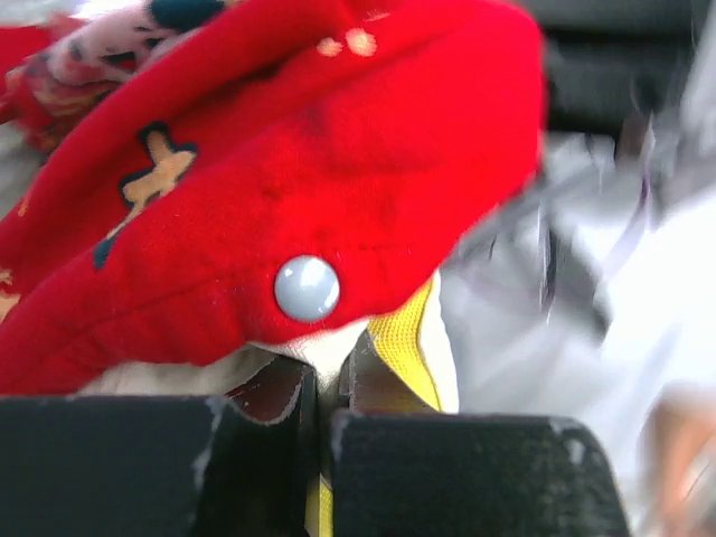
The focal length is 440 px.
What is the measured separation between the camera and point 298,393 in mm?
81

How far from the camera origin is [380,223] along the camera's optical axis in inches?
4.11

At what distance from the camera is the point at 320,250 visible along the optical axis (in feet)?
0.332

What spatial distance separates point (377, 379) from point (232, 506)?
0.050 meters

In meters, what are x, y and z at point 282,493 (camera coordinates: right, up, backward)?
(-0.010, -0.031, -0.060)

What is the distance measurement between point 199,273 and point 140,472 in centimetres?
7.4

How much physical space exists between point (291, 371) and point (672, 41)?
167 mm

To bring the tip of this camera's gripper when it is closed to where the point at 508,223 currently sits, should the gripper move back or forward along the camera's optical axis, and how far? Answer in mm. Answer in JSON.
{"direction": "forward", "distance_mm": 502}

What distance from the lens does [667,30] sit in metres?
0.146

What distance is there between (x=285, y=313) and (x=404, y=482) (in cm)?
7.2

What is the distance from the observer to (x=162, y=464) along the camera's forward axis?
0.100ft

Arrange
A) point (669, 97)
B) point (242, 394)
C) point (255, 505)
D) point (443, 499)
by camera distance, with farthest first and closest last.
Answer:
point (669, 97) > point (242, 394) > point (255, 505) > point (443, 499)

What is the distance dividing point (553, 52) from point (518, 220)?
51.6cm

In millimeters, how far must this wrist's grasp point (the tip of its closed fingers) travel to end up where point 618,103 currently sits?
129

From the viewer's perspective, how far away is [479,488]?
0.097 ft

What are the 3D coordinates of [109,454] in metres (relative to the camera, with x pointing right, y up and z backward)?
(-0.018, -0.013, -0.031)

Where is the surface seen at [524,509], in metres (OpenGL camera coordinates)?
(0.011, -0.016, -0.029)

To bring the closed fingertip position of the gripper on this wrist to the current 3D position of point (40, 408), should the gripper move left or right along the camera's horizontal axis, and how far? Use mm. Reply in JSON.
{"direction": "left", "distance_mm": 18}

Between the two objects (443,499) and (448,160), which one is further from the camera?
(448,160)

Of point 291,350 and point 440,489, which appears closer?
point 440,489

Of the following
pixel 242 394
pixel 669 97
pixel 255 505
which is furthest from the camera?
pixel 669 97

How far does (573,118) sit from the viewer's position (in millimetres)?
169

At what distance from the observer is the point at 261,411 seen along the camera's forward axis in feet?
0.230

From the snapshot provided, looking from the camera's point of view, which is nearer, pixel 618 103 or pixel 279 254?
pixel 279 254

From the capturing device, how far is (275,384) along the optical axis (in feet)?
0.278

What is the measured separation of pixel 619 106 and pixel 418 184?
0.105 m

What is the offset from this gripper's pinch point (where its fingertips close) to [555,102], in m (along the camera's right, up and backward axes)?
(0.082, 0.082, -0.016)
